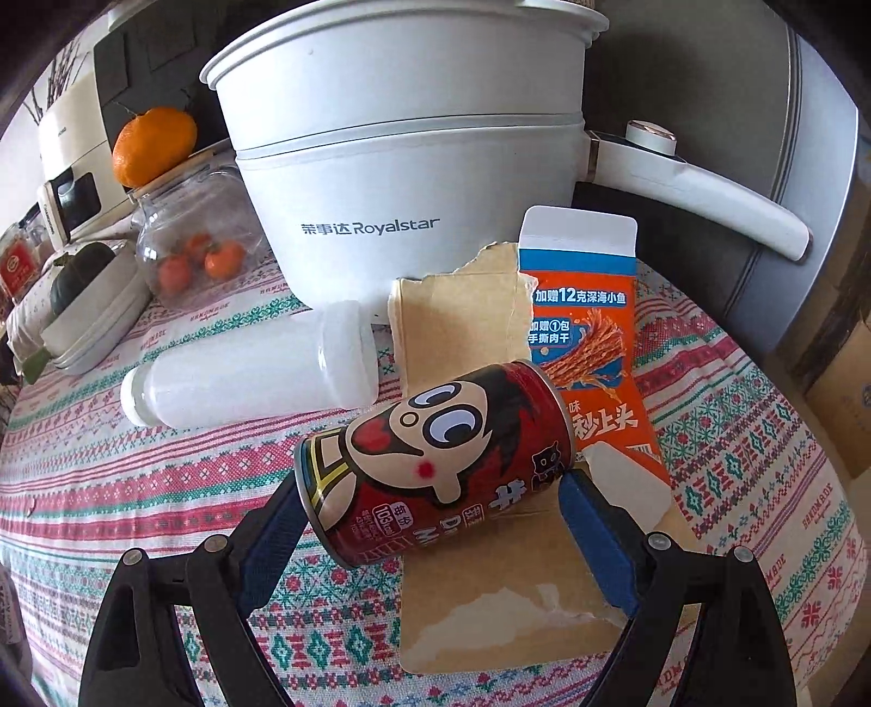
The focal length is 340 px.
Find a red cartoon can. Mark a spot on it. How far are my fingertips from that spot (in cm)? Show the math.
Where the fingertips would meet: pixel (440, 474), depth ≈ 12.9 cm
Red cartoon can: pixel (422, 467), depth ≈ 9.0 cm
Forward = object depth - fingertip depth = 9.0 - 12.9 = -3.9 cm
Right of the fingertips ≈ -0.5 cm
Down from the fingertips ≈ -1.3 cm
Distance = √(forward² + right² + down²) = √((-3.9)² + (-0.5)² + (-1.3)²) = 4.1 cm
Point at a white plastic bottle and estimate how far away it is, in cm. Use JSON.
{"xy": [316, 359], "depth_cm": 13.1}
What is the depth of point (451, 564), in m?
0.11
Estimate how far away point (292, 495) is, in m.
0.09
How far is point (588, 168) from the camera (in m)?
0.15
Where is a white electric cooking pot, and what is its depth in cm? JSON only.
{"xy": [397, 136], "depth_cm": 9.8}
